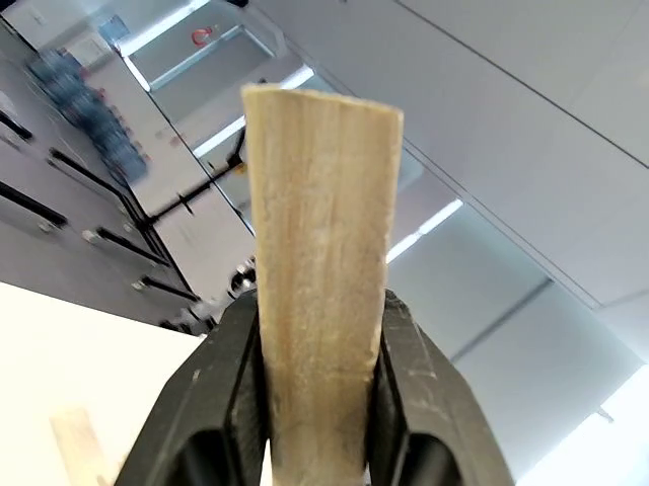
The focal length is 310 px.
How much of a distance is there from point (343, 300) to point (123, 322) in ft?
2.24

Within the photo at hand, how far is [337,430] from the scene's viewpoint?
0.07 metres

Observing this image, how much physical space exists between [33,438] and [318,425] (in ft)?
1.40

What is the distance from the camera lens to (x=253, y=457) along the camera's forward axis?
6.2 centimetres

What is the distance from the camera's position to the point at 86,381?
0.44 m

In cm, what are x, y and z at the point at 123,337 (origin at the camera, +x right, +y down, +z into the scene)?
(-37.6, 13.6, 57.7)

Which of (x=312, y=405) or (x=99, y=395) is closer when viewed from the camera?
(x=312, y=405)

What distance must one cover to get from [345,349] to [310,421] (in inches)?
0.74

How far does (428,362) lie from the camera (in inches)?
2.42

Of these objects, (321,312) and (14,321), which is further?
(14,321)

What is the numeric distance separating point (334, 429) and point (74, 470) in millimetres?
430

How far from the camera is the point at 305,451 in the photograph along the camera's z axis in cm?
6.9

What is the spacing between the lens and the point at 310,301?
0.197 feet

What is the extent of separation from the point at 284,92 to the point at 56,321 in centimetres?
58.0

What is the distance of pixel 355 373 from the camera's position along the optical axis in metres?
0.06

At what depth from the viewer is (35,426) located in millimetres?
331

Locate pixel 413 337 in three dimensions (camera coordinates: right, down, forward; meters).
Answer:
(0.020, 0.016, 0.068)

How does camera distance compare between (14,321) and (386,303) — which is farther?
(14,321)

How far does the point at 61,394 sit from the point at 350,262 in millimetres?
499

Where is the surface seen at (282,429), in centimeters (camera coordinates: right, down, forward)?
(-0.9, 3.6, 6.8)

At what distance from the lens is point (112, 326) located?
0.57 meters
